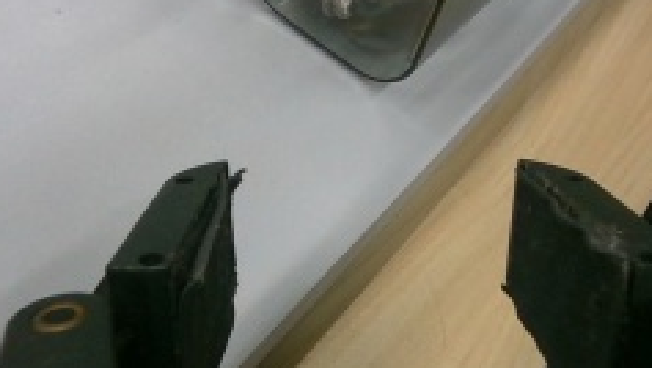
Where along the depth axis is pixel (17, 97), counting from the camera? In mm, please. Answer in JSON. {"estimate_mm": 154}
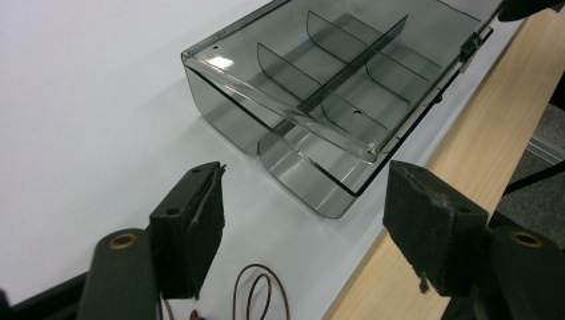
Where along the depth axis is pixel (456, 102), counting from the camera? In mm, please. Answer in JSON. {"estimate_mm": 233}
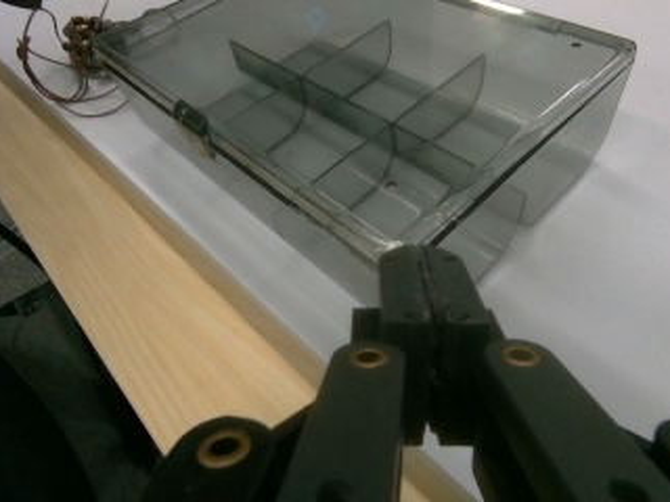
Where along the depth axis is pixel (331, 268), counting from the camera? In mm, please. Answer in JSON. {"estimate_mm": 156}
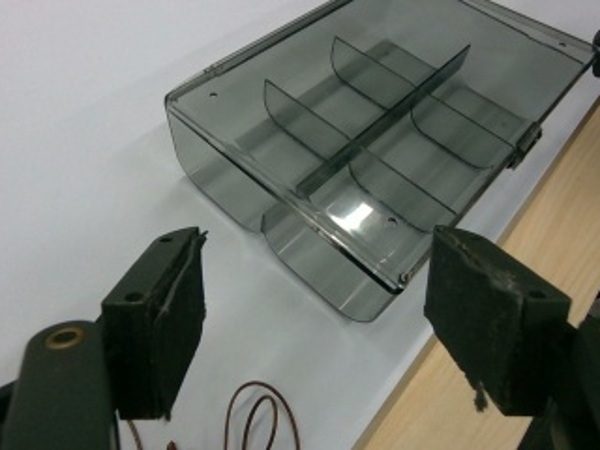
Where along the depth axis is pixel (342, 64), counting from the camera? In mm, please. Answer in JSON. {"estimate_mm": 253}
